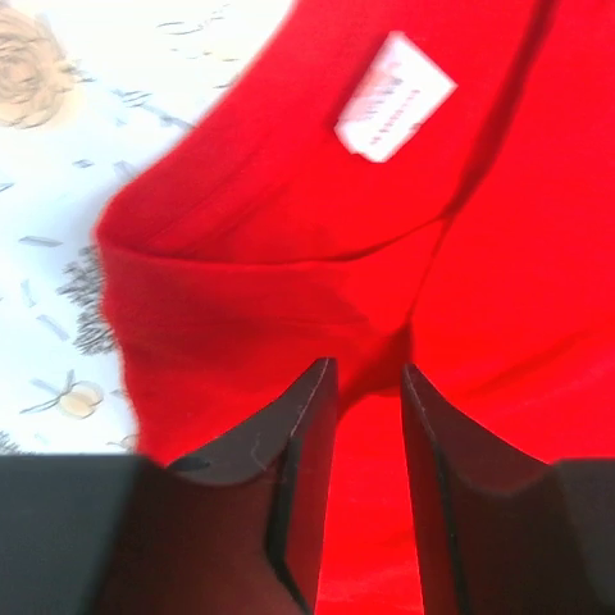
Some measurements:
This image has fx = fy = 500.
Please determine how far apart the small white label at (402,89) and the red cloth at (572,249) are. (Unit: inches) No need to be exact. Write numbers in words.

Three inches

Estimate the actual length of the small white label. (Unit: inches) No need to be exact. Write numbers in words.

One inch

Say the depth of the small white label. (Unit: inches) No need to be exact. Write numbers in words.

Five inches

